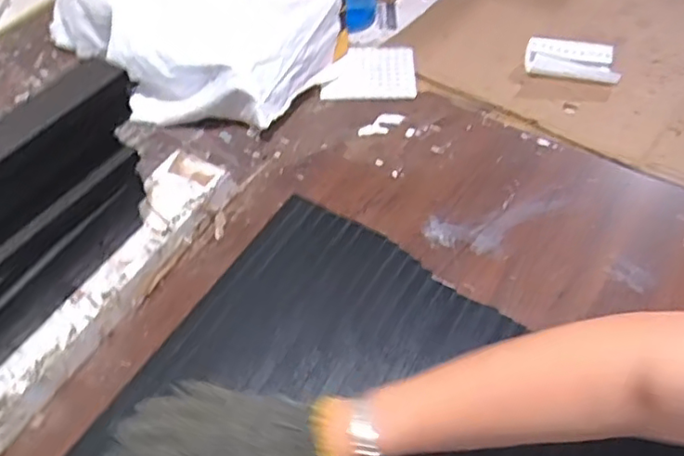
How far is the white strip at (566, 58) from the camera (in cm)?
88.2
